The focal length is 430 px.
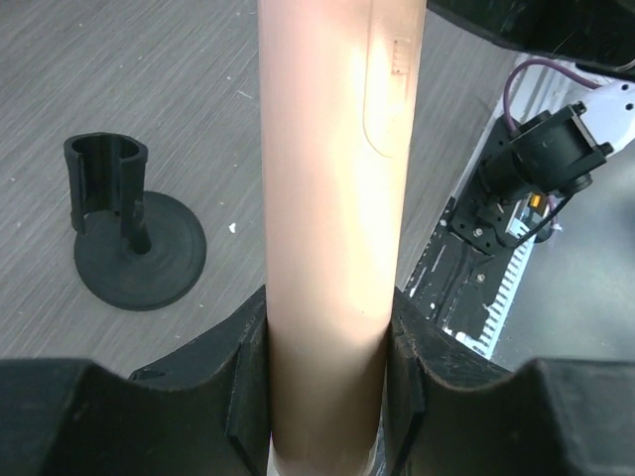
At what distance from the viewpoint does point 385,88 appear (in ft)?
0.27

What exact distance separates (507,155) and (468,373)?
0.47 m

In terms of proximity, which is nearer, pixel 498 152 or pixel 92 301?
pixel 92 301

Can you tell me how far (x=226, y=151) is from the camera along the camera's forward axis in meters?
0.46

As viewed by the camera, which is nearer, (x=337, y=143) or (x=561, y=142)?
(x=337, y=143)

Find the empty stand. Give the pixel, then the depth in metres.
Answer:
[136,253], 0.385 metres

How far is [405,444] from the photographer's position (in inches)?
3.27

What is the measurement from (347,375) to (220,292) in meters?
0.33

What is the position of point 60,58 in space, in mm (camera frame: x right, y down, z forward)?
(-253, -177, 429)

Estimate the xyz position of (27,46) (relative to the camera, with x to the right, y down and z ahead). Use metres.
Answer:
(-0.281, -0.186, 0.423)

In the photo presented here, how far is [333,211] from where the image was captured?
0.285 feet

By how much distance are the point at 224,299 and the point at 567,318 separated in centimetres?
42.1

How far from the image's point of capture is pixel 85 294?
38.4 cm

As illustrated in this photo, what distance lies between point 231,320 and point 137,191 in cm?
15.5

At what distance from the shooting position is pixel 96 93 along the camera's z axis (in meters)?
0.43

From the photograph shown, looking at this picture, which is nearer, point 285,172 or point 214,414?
point 214,414

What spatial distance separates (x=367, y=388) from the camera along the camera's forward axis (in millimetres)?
104

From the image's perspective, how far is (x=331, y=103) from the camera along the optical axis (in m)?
0.08
